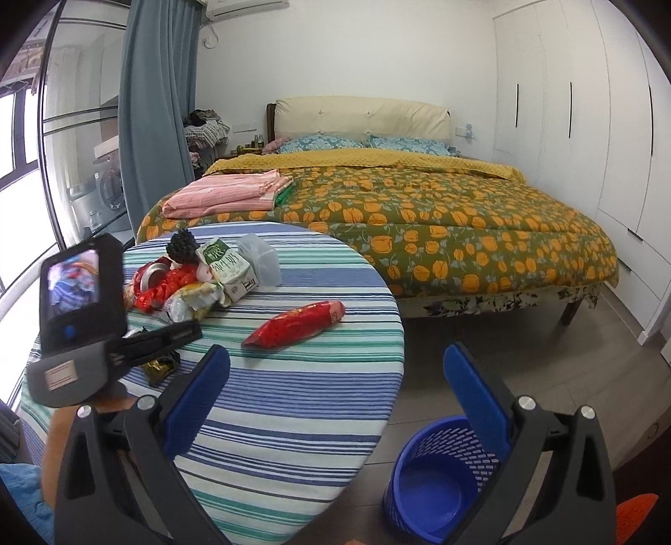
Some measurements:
d(point (494, 132), point (453, 102)) (feet): 2.0
point (494, 132) distance to camera (feet): 6.9
camera-to-point (453, 102) distance (feet): 6.5
closest between point (541, 284) and point (133, 179): point (541, 284)
point (204, 227) depth estimate (feet): 1.9
sensor-to-point (209, 129) distance (feet): 6.2
camera depth of point (357, 356) (feet): 0.9
